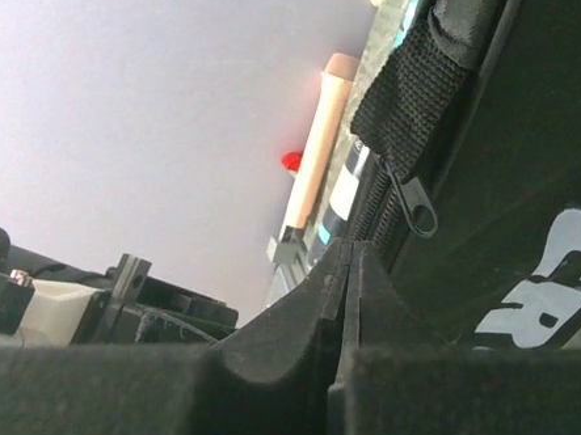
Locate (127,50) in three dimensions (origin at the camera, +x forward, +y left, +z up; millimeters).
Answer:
(673, 184, 192)

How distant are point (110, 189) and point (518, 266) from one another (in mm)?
644

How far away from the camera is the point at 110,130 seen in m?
0.718

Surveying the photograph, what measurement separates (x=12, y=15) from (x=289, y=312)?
0.650 meters

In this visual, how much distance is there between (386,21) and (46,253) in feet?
1.708

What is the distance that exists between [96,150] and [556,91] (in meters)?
0.665

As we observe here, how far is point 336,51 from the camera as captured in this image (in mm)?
722

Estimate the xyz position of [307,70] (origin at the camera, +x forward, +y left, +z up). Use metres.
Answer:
(0.728, -0.023, 0.190)

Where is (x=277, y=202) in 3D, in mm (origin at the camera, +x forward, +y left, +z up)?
(823, 16, 22)

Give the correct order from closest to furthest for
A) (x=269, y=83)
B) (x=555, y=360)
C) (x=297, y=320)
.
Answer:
(x=555, y=360) → (x=297, y=320) → (x=269, y=83)

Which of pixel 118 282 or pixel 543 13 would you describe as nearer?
pixel 543 13

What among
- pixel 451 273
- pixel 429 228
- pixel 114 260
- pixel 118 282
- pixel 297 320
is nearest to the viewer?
pixel 297 320

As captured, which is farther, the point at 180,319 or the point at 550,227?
the point at 180,319

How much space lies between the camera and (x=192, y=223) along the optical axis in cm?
81.0

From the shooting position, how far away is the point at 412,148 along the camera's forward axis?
13.0 centimetres

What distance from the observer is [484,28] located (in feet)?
0.375

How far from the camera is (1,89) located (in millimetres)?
669

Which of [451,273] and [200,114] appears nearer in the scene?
[451,273]

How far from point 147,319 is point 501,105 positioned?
0.172 m

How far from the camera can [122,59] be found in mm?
677

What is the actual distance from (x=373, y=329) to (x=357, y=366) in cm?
5.4

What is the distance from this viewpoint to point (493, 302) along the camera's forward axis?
0.207 metres

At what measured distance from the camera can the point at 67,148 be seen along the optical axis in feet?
2.358
